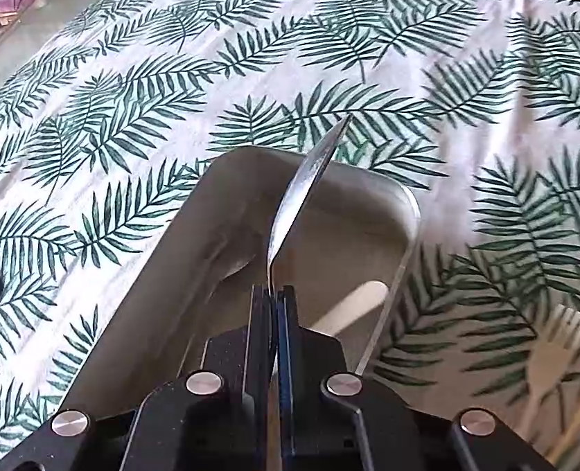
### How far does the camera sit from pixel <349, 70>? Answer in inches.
14 inches

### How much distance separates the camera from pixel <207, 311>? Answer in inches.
10 inches

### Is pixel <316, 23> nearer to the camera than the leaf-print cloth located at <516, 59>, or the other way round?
the leaf-print cloth located at <516, 59>

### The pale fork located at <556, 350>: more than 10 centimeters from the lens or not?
yep

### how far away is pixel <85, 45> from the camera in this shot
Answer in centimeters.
47 centimeters

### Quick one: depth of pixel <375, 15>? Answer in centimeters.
38 centimeters

